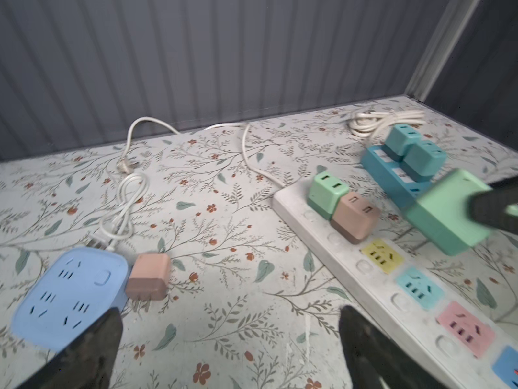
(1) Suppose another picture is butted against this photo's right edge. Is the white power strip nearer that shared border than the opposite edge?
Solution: Yes
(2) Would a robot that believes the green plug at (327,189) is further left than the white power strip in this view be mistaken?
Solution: No
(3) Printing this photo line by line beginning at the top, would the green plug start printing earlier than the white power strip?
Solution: Yes
